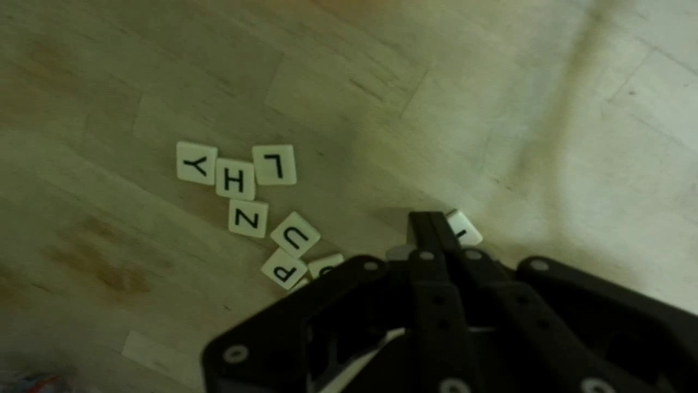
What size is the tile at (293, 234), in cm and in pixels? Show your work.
True span ≈ 1.9 cm
Edge pixels: (282, 222), (308, 249)
Apparent span = √((308 - 282)² + (249 - 222)²) = 37 px
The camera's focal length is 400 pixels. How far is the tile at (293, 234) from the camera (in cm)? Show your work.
Depth = focal length · true span / apparent span = 400 · 1.9 / 37 = 20.5 cm
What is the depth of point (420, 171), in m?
0.18
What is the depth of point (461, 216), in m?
0.19
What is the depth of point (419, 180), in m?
0.18
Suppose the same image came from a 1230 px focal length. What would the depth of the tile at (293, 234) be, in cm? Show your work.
Depth = focal length · true span / apparent span = 1230 · 1.9 / 37 = 63.2 cm
